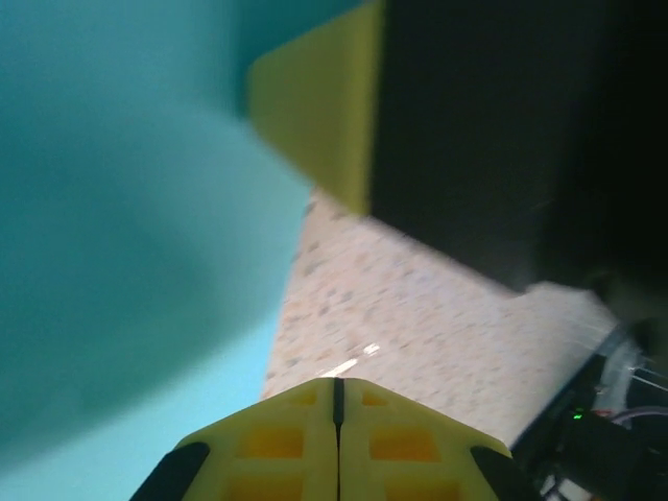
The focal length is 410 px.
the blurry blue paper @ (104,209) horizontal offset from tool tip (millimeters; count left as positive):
47
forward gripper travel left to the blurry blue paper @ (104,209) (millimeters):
7
